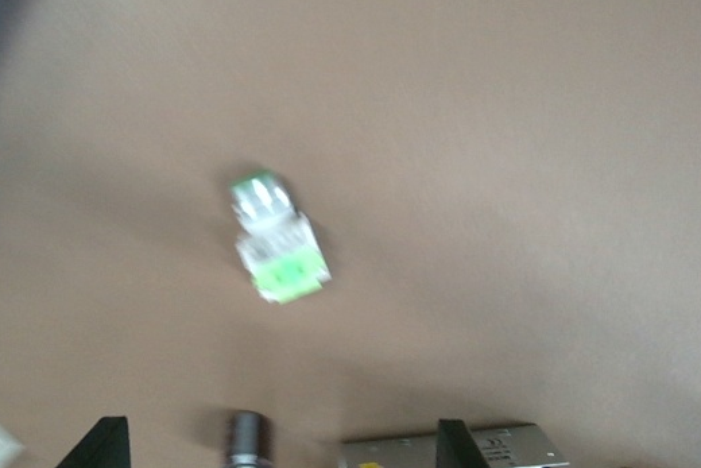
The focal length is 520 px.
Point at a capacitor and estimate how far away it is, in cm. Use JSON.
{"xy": [246, 452], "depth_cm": 27.6}
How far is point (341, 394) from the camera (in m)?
0.316
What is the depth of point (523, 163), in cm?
28.7
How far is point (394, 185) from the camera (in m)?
0.285
